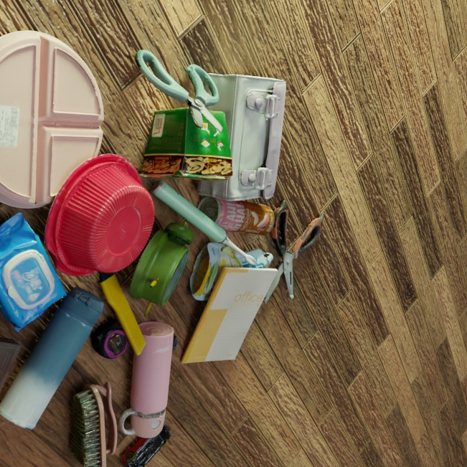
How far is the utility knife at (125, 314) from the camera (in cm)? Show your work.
Opposite edges: (102, 273), (140, 353)
Actual size across the line of sight ≈ 14.3 cm
Size in pixels = √((140 - 102)² + (353 - 273)²) = 89 px
Focal length ≈ 660 px
Distance from the camera = focal length × actual size / size in pixels = 660 × 14.3 / 89 = 106.0 cm
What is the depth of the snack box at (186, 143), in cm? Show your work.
Opposite edges: (142, 155), (231, 155)
Actual size across the line of sight ≈ 13.6 cm
Size in pixels = 231 - 142 = 89 px
Distance from the camera = focal length × actual size / size in pixels = 660 × 13.6 / 89 = 100.9 cm
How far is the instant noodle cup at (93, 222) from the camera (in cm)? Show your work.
Opposite edges: (103, 154), (102, 272)
Actual size across the line of sight ≈ 17.2 cm
Size in pixels = √((103 - 102)² + (272 - 154)²) = 118 px
Distance from the camera = focal length × actual size / size in pixels = 660 × 17.2 / 118 = 96.2 cm
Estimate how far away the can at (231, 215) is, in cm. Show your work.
Opposite edges: (197, 208), (274, 218)
Actual size across the line of sight ≈ 13.6 cm
Size in pixels = √((274 - 197)² + (218 - 208)²) = 78 px
Distance from the camera = focal length × actual size / size in pixels = 660 × 13.6 / 78 = 115.1 cm
